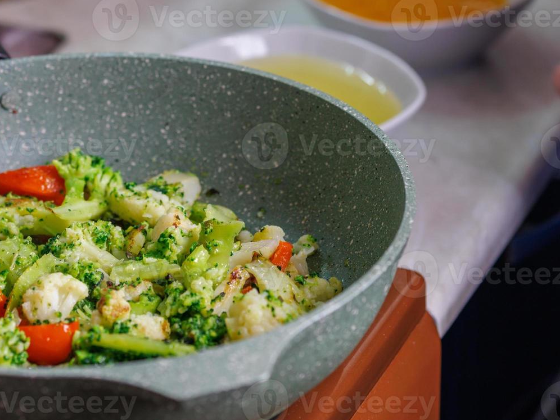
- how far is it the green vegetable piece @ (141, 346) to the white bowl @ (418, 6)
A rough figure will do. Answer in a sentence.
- As the crow flies, the green vegetable piece @ (141, 346) to the white bowl @ (418, 6) is 15 in.
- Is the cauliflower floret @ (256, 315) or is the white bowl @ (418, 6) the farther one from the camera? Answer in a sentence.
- Of the cauliflower floret @ (256, 315) and the white bowl @ (418, 6), the more remote from the camera is the white bowl.
